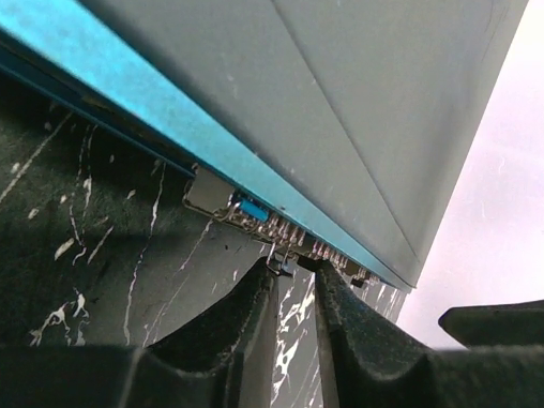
As for the surface at x=286, y=85 and the surface at x=45, y=169, the farther away is the surface at x=45, y=169.
The picture puts the surface at x=383, y=115 at a depth of 11.7 centimetres.
The surface at x=169, y=353 and the surface at x=468, y=169 differ in depth, and the closer of them is the surface at x=169, y=353.
From where the picture was taken, the surface at x=275, y=123 is about 6.8 centimetres away.
In this image, the depth of the surface at x=283, y=72 is roughly 6.5 centimetres.
The straight-line distance between the surface at x=45, y=169 and the surface at x=275, y=123 is 4.7 centimetres.
